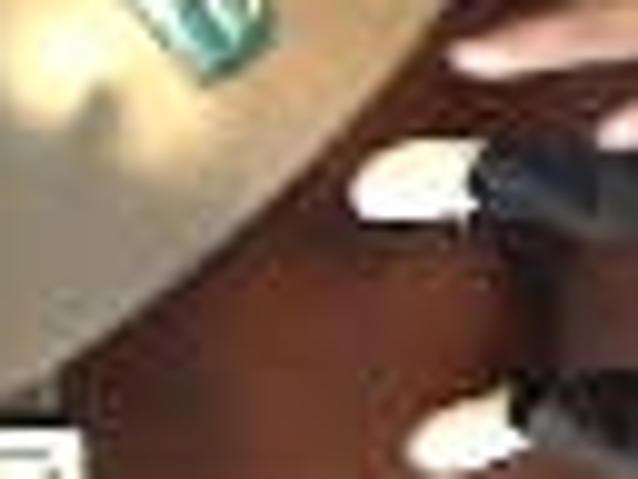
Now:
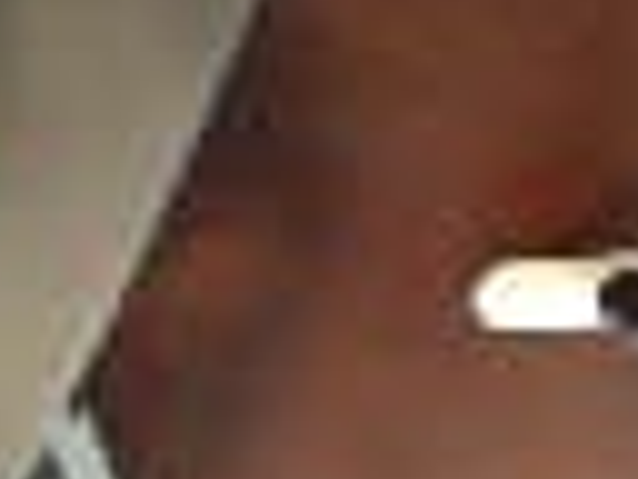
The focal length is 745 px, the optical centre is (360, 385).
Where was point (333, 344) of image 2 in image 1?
[286, 451]
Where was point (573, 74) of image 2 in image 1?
[532, 268]
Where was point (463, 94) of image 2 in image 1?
[440, 264]
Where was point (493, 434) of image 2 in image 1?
out of view
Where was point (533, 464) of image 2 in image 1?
out of view
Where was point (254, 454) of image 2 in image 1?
out of view
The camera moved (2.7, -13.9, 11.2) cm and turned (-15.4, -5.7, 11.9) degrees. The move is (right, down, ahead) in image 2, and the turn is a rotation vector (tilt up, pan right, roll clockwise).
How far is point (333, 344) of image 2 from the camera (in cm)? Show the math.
In image 1: (286, 451)
Lens distortion: small
With the camera's turn undone = (286, 451) rotated by (15.4, 5.7, -11.9) degrees = (354, 257)
Shift in y = 257 - 344 = -87 px
Pixels from centre = 257 - 385 = -128 px
Depth = (focal length * move down - pixels from centre * move ahead) / shift = (745 * (-13.9) - (-128) * 11.2) / (-87) = (-10355.5 - (-1433.6)) / (-87) = -8921.9 / (-87) = 102.6 cm
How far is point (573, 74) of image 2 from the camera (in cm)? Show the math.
In image 1: (532, 268)
Lens distortion: too large to triangulate
Estimated depth: about 95.8 cm
